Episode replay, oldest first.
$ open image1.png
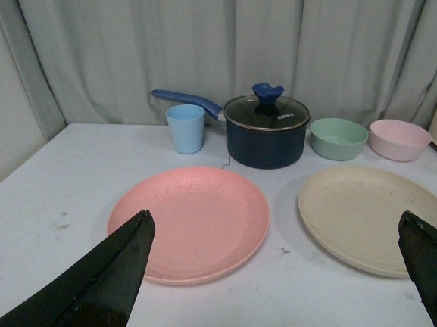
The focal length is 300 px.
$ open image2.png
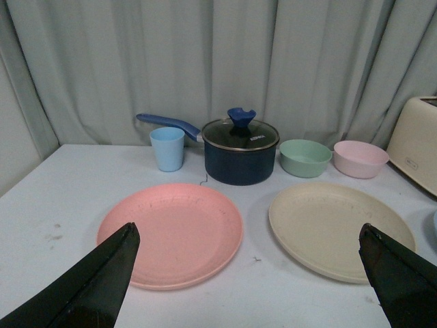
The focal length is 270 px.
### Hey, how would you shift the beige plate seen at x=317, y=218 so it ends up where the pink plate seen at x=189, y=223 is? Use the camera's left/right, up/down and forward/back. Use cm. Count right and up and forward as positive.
(-22.9, -0.6, -1.6)

